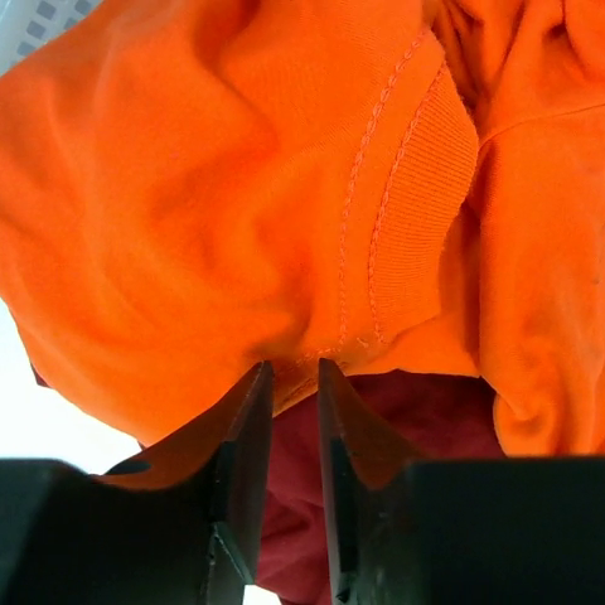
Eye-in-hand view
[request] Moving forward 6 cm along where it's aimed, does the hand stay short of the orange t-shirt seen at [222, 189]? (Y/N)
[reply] N
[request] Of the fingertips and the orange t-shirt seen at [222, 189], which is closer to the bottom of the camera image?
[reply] The fingertips
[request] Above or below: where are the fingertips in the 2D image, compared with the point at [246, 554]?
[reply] Above
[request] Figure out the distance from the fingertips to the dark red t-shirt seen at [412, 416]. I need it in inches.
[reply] About 2.3 in
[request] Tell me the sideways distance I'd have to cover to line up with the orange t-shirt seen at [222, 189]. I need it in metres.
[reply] Left 0.018 m
